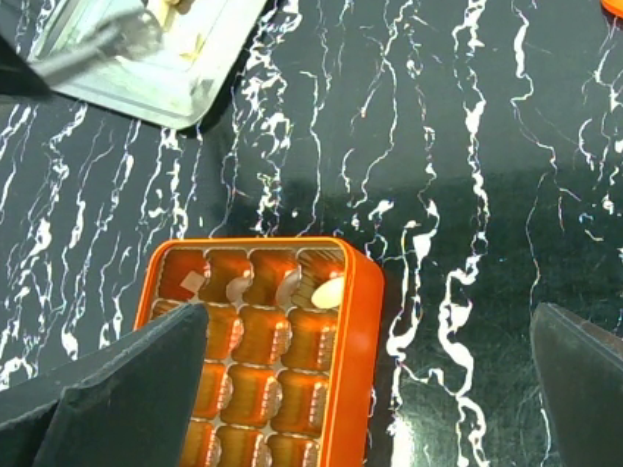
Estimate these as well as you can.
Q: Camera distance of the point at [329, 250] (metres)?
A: The depth is 0.409m.
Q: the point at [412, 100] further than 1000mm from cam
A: No.
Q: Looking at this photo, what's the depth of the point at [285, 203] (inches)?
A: Roughly 19.9in from the viewpoint.
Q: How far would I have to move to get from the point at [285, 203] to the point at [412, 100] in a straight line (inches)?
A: 5.5in or so.
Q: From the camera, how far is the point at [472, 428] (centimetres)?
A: Somewhere near 36.8cm.
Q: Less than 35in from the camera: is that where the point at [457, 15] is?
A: Yes.
